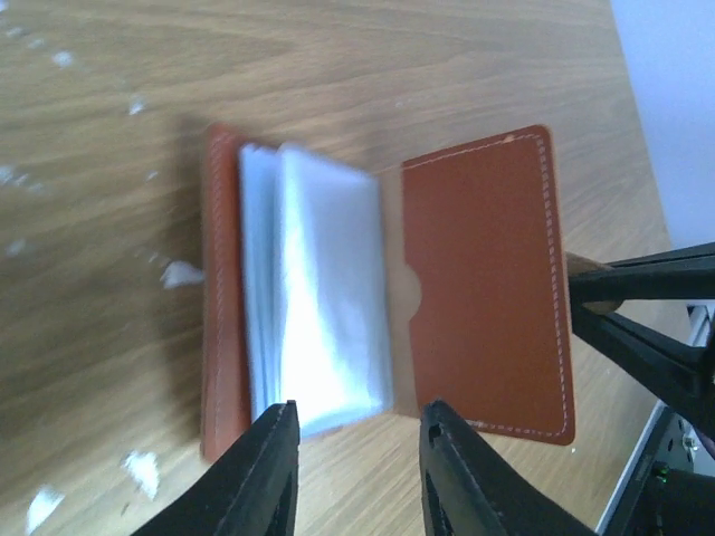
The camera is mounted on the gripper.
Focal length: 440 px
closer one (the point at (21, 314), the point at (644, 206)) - The point at (21, 314).
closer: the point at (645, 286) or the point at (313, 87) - The point at (645, 286).
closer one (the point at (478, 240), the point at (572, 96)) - The point at (478, 240).
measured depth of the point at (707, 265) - 14.4 cm.
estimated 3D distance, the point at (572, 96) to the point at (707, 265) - 26.4 cm.
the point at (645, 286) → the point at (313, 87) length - 15.0 cm.
